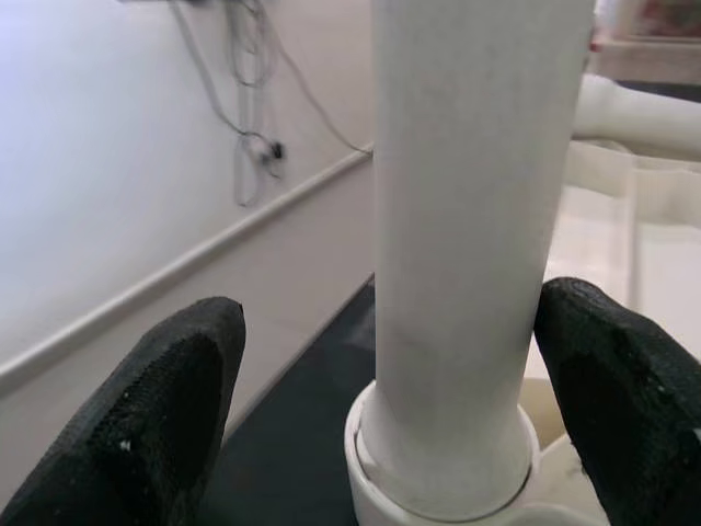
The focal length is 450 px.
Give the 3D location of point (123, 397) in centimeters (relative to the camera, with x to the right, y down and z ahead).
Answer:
(-3.4, 2.0, 6.3)

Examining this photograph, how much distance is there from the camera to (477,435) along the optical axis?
0.10m

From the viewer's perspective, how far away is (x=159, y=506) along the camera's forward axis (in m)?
0.06

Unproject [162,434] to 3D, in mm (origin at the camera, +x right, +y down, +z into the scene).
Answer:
(-28, 26, 65)

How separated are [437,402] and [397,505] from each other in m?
0.03

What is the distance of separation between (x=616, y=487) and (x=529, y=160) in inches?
2.12

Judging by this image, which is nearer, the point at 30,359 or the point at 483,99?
the point at 483,99

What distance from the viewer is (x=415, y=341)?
8.8 centimetres

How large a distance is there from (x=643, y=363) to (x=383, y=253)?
4.6 centimetres

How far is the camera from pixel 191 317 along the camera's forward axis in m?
0.08

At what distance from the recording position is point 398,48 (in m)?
0.07

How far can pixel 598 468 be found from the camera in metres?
0.07

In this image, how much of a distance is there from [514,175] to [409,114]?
0.065 ft

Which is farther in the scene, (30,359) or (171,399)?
(30,359)

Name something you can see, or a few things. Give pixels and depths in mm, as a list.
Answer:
- leg (470,218): 74 mm

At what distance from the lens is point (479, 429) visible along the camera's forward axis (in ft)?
0.32

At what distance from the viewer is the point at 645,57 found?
3.008ft
